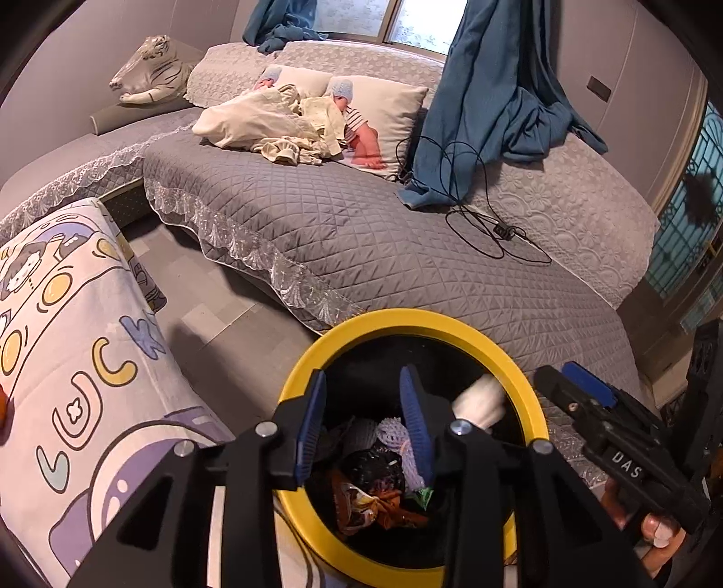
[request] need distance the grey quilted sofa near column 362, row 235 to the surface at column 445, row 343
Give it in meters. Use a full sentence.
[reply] As the crow flies, the grey quilted sofa near column 362, row 235 to the surface at column 445, row 343 is 0.337 meters.
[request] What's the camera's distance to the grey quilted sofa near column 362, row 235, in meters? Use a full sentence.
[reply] The grey quilted sofa near column 362, row 235 lies at roughly 0.561 meters from the camera.
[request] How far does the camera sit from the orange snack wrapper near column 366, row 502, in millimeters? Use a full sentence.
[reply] From the lens, the orange snack wrapper near column 366, row 502 is about 263 millimeters away.
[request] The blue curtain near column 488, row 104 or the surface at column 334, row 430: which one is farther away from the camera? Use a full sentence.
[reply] Of the blue curtain near column 488, row 104 and the surface at column 334, row 430, the one sitting further away is the blue curtain near column 488, row 104.
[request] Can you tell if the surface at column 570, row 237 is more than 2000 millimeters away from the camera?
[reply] no
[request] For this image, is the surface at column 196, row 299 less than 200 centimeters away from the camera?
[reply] yes
